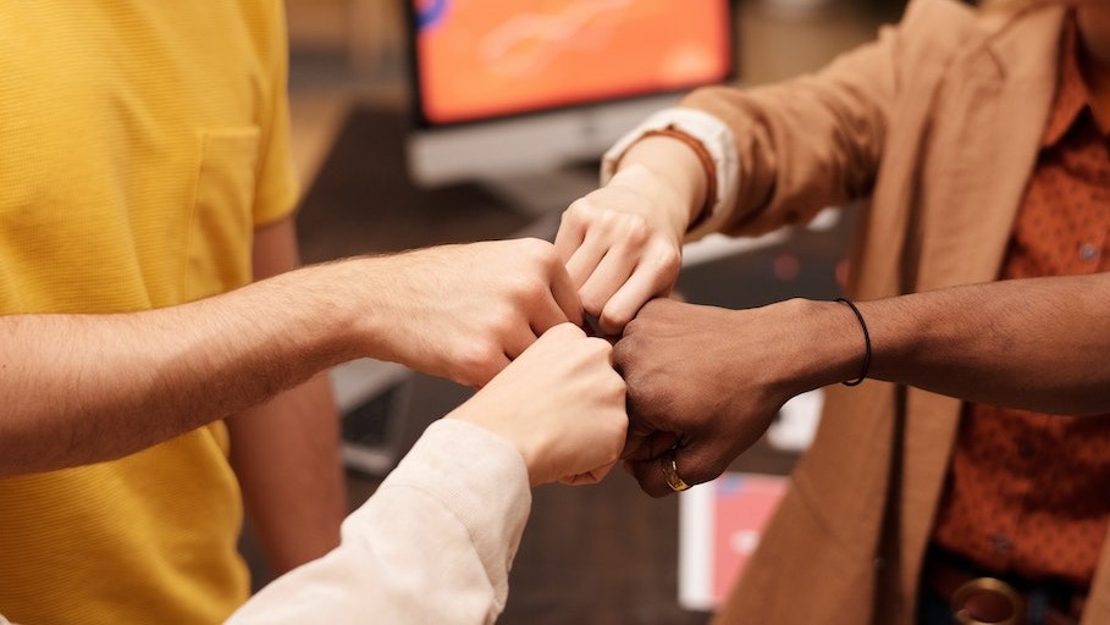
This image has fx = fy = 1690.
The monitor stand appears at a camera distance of 2.35m.
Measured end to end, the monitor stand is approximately 0.15m.
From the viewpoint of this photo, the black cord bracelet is 1.22m away.
